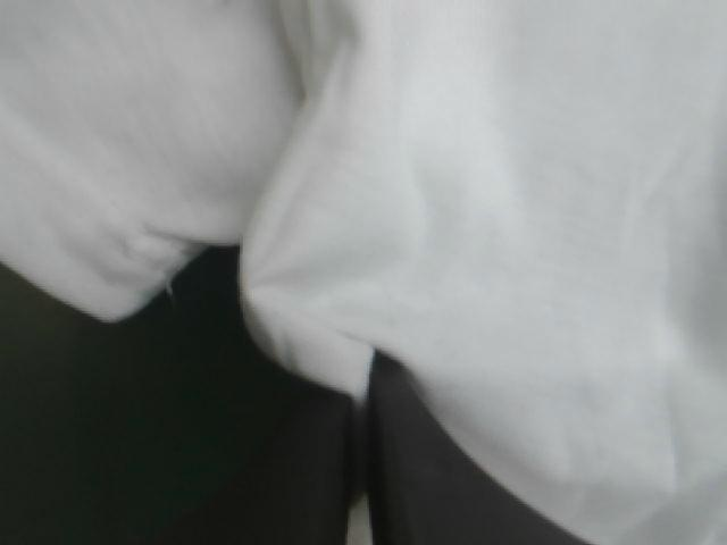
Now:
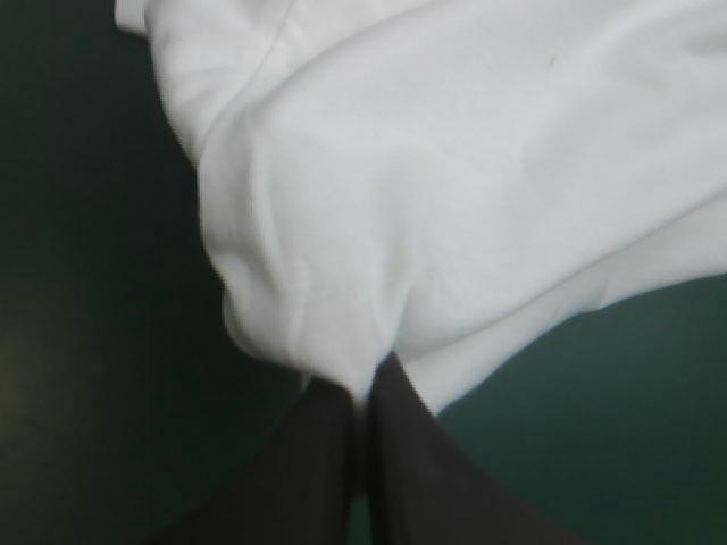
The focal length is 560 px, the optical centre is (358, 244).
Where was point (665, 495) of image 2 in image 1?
out of view
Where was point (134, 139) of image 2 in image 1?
[137, 414]
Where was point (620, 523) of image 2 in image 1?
out of view
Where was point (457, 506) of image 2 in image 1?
on the gripper
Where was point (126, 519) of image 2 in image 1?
out of view
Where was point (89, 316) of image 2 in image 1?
out of view
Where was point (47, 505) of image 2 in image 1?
out of view
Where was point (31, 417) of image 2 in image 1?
out of view
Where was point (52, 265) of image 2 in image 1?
out of view
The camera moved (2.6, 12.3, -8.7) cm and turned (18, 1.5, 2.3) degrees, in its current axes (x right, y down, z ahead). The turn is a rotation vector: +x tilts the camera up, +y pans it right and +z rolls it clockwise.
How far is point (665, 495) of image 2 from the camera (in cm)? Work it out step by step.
In image 1: out of view, so can't triangulate
Depth ≈ 22.5 cm
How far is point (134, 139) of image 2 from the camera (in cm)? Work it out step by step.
In image 1: (137, 414)
Lens distortion: small
Without the rotation = (137, 414) rotated by (-18, -1.5, -2.3) degrees = (92, 650)
Disparity in y = 650 - 139 = 511 px
Pixels from centre = 650 - 244 = 406 px
Depth = (focal length × move down - pixels from centre × move ahead) / disparity = (560 × 12.3 - 406 × (-8.7)) / 511 = (6888 - (-3532.2)) / 511 = 10420.2 / 511 = 20.4 cm
